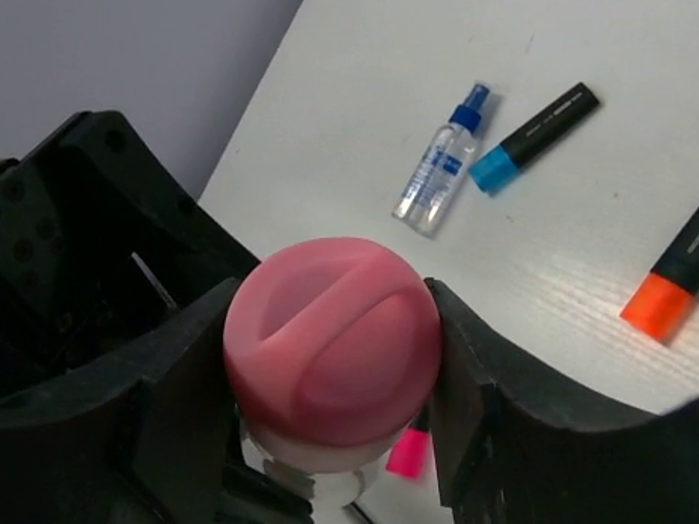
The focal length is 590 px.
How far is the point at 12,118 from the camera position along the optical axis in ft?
2.094

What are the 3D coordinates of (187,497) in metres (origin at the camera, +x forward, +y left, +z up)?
(0.103, 0.027, -0.040)

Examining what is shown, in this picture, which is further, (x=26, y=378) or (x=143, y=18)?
(x=143, y=18)

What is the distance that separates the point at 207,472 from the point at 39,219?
0.106 m

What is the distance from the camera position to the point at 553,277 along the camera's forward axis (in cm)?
39.7

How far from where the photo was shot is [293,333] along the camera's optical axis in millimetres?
111

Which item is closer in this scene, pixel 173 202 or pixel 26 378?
pixel 26 378

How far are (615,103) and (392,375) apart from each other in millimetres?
364

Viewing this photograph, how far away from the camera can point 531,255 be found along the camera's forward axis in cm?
41.3

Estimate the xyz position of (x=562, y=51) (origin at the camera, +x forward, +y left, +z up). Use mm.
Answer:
(444, -165, 163)

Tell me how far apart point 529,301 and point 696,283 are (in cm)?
10.6

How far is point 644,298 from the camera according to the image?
0.340m

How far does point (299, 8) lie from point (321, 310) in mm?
712

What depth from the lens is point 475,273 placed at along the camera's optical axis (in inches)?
17.37

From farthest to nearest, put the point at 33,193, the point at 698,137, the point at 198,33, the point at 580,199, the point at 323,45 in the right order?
the point at 198,33, the point at 323,45, the point at 580,199, the point at 698,137, the point at 33,193

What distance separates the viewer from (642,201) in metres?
0.371

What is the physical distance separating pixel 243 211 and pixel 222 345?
565 millimetres

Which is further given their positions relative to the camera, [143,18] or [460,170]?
[143,18]

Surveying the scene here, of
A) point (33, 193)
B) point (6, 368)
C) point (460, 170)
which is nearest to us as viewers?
point (6, 368)

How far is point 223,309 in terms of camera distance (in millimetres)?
125

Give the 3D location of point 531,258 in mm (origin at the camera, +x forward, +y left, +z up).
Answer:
(413, -127, 3)

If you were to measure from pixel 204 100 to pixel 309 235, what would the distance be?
11.63 inches

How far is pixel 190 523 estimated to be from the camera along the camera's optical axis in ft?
0.345
